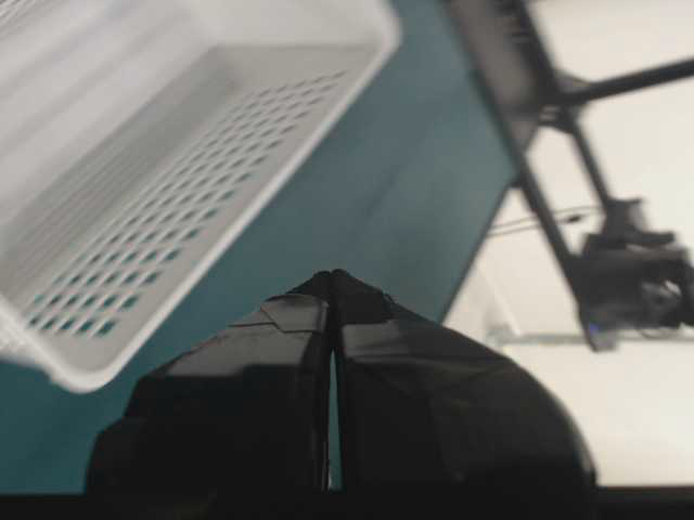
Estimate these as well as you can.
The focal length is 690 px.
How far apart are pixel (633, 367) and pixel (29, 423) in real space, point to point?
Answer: around 190.3 cm
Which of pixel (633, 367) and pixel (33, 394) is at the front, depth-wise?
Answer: pixel (33, 394)
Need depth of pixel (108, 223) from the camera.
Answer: around 38.7 cm
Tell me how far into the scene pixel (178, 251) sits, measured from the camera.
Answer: around 32.9 cm
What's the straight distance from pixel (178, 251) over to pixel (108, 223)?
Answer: around 8.0 cm
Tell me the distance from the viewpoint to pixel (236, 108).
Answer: around 44.7 cm
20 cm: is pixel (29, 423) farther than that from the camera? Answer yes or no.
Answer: yes
